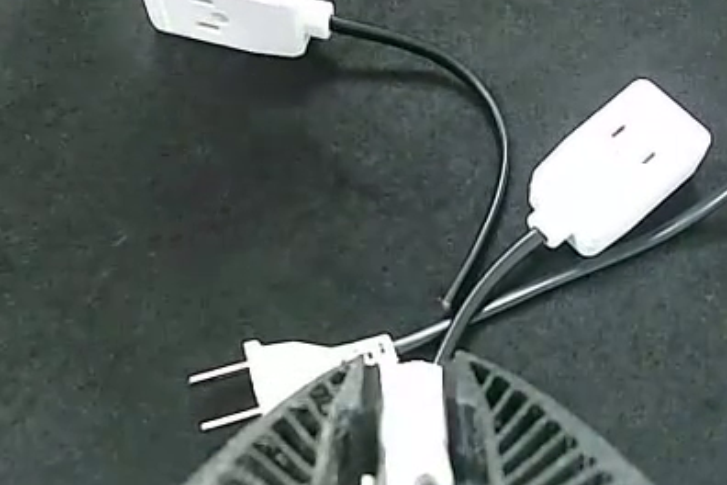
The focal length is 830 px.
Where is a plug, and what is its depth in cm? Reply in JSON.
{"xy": [625, 160], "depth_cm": 23.7}
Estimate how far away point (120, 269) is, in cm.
23.1
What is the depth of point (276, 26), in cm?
24.8
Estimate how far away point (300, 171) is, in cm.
24.8
